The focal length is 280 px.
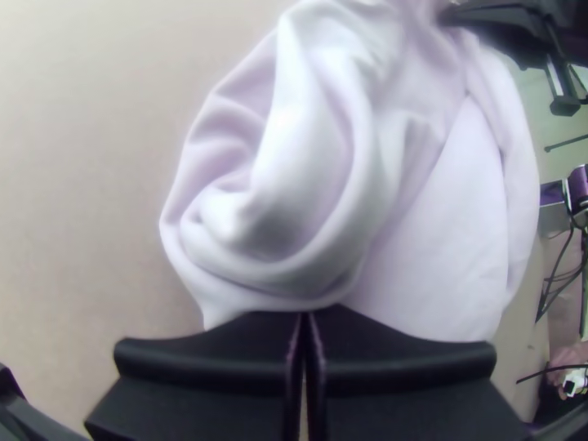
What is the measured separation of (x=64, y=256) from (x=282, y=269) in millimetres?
78

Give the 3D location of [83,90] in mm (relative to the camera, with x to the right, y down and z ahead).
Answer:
(-84, -52, 80)

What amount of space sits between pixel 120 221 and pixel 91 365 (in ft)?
0.18

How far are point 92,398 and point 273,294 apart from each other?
0.08 meters

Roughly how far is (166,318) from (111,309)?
21 millimetres

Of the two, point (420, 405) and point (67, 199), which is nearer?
point (420, 405)

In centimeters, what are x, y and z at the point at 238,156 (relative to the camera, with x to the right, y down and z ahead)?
(-2.0, -2.3, 9.9)

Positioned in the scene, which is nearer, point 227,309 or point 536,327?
point 227,309

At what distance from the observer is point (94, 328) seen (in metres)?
0.08

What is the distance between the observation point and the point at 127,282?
8.5cm

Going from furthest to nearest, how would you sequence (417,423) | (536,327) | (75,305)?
(536,327) > (75,305) > (417,423)

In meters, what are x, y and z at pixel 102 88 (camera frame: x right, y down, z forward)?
(-0.077, -0.053, 0.084)

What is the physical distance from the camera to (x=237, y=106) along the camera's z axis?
102mm

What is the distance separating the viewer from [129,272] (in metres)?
0.09

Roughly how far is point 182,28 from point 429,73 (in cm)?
15.1

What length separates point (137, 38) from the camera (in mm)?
91

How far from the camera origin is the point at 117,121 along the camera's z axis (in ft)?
0.29

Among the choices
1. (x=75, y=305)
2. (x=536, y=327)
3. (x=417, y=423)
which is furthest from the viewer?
(x=536, y=327)

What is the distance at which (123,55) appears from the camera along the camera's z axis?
8.8cm

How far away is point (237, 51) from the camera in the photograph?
0.368 feet

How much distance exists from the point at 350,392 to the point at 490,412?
0.079ft

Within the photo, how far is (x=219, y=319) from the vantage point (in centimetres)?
8.5
